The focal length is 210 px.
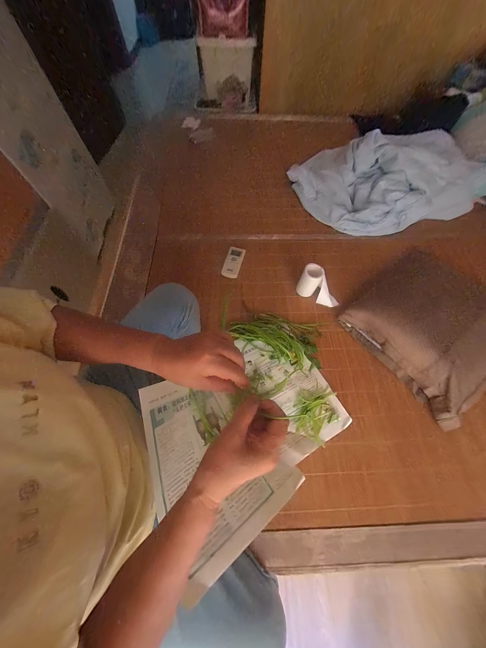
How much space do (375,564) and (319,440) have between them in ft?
0.76

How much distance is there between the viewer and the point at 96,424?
0.26 meters

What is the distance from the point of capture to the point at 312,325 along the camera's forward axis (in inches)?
24.82

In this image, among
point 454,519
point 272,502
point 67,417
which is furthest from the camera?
point 454,519

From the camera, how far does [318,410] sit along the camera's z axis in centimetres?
52.7

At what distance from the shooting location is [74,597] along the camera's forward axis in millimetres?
173

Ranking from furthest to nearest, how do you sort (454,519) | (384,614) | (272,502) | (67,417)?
(384,614) > (454,519) > (272,502) > (67,417)

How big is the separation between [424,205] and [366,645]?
1.64 metres

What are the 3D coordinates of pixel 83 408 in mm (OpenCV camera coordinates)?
(-192, 102, 249)

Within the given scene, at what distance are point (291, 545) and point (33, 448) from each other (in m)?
0.50

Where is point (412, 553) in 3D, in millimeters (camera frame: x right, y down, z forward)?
(346, 469, 422)

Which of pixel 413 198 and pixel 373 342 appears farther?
pixel 413 198

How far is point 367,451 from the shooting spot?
0.50 m

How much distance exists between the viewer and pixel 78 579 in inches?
7.15

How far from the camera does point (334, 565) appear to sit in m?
0.41

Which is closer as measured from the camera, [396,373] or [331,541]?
[331,541]

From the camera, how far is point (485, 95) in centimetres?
114.2

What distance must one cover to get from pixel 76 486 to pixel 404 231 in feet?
3.90

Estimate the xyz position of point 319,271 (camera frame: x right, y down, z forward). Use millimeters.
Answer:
(230, -159, 625)

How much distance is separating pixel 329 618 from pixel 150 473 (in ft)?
3.55

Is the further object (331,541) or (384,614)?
(384,614)

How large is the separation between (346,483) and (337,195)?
1035 mm

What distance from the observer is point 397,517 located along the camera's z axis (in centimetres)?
44.7
